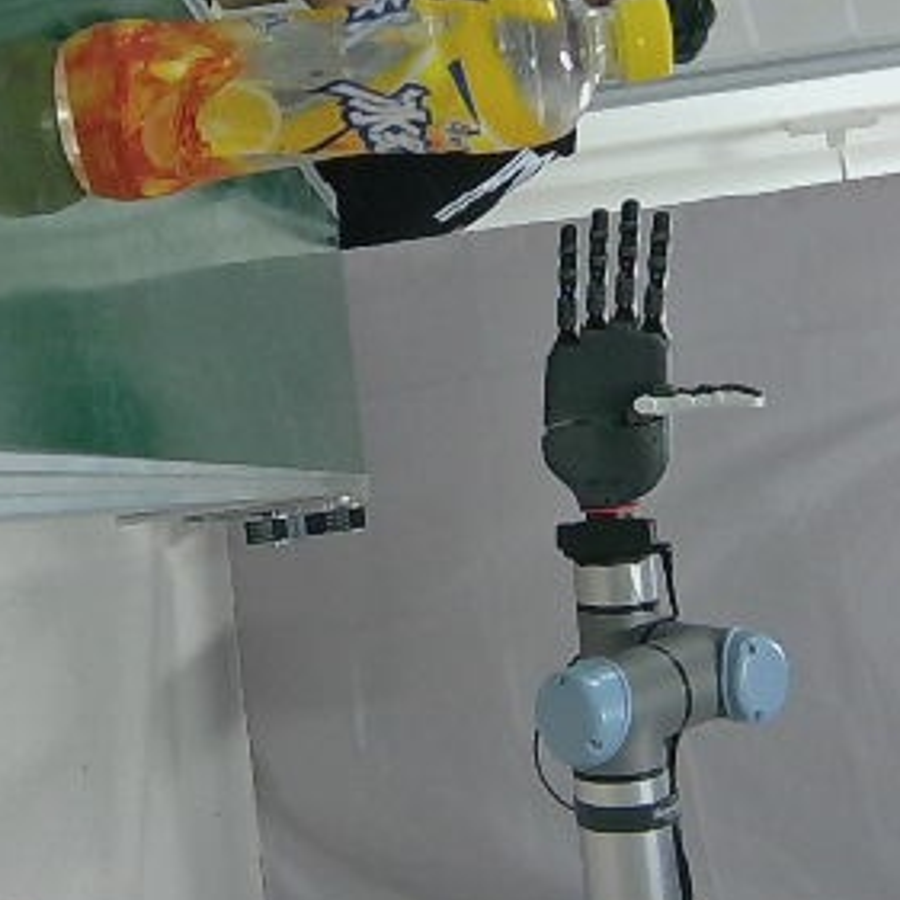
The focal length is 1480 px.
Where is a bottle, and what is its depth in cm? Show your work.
Location: (482, 59)
Edge pixels: (57, 116), (670, 36)
Size in pixels = √((670 − 57)² + (116 − 36)²) = 618 px
Physical size ≈ 22.3 cm
Distance = focal length × physical size ÷ size in pixels = 1480 × 22.3 ÷ 618 = 53.4 cm
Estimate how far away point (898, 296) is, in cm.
162.8
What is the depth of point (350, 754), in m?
1.63
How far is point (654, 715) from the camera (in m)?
1.15
